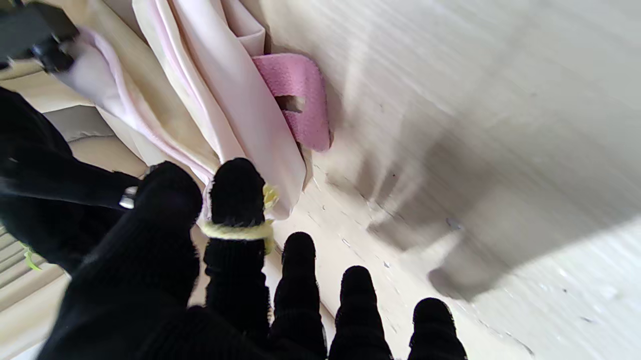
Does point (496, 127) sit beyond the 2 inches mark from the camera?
Yes

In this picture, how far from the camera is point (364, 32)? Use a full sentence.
Point (364, 32) has a depth from the camera of 3.9 inches.

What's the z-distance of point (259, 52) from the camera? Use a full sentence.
Point (259, 52) has a depth from the camera of 6.1 inches.

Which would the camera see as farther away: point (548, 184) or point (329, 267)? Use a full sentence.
Between point (548, 184) and point (329, 267), the one lying at greater depth is point (329, 267).

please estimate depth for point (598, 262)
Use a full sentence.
The camera is separated from point (598, 262) by 3.1 inches.

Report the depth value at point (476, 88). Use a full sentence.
The depth of point (476, 88) is 3.1 inches.

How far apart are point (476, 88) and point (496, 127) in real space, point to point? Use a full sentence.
The distance from point (476, 88) to point (496, 127) is 0.5 inches.

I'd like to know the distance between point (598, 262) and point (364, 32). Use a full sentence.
Point (364, 32) lies at a distance from point (598, 262) of about 4.0 inches.

